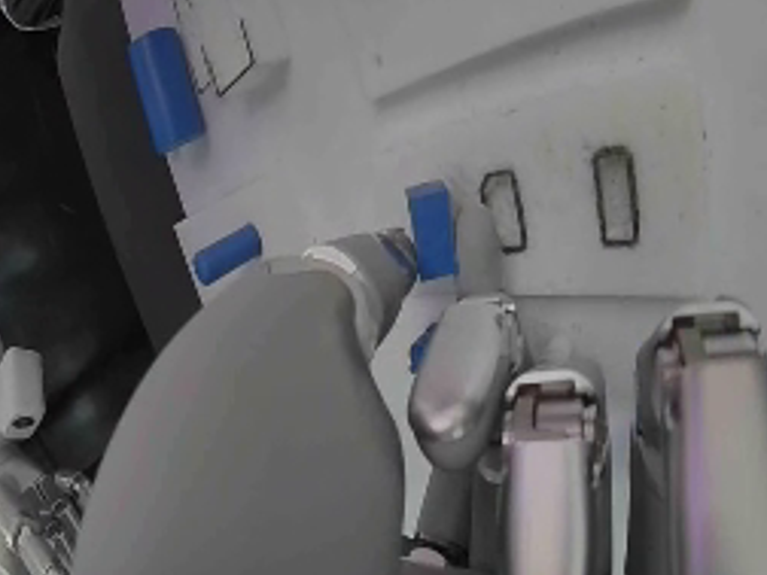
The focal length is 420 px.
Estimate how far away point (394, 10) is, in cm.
12.5
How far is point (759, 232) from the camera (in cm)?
8.8
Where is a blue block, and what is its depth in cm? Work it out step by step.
Position in the image: (162, 77)
Edge pixels: (149, 32), (183, 145)
Size in pixels = √((183 − 149)² + (145 − 32)²) = 118 px
Actual size ≈ 6.1 cm
Distance = focal length × actual size ÷ size in pixels = 420 × 6.1 ÷ 118 = 21.7 cm
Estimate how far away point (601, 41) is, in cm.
9.8
